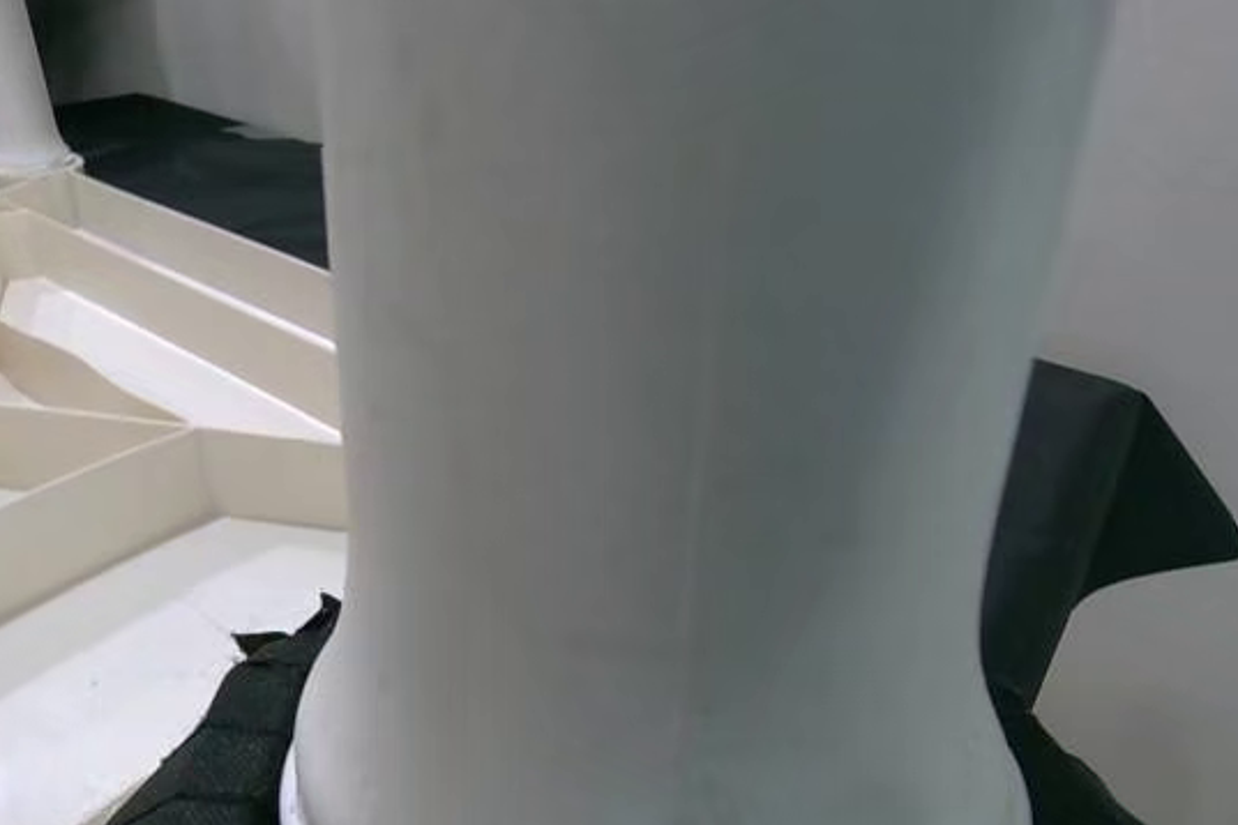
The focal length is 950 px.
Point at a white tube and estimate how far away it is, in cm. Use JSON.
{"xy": [655, 812], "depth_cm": 5.5}
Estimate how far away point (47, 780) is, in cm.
22.8
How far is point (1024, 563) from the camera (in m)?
0.342
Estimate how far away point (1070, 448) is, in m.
0.408
